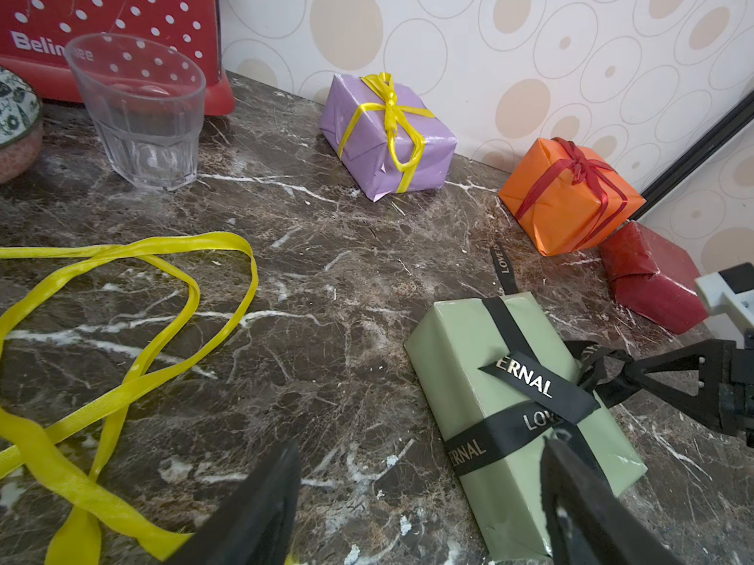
[request] State the distance between the gripper fingertips and the loose yellow ribbon at pixel [44, 450]. (Unit: inches) A rough figure will do.
[reply] 8 inches
[request] Checking: how far is the black ribbon at pixel [534, 386] from my camera right now (inches)? A rough figure will do.
[reply] 10 inches
[request] How far sideways must you move the gripper to be aligned with the black ribbon at pixel [534, 386] (inches)? A rough figure will do.
[reply] Right by 4 inches
